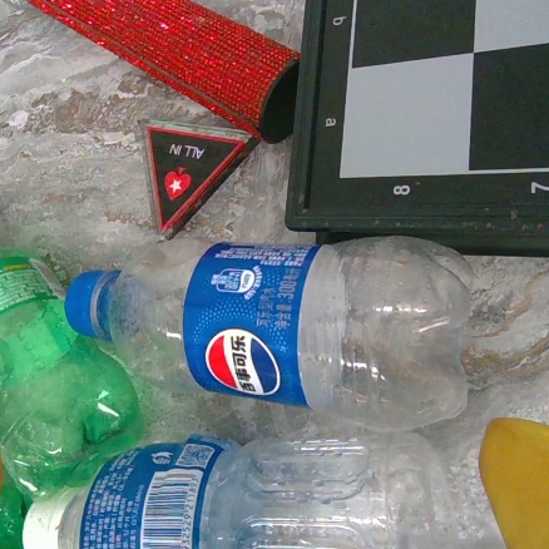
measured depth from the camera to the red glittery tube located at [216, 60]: 20.5 cm.
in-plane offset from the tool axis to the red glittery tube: 0.9 cm to the left, then 6.1 cm up.
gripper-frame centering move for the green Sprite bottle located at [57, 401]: 7.1 cm to the left, then 6.0 cm down.
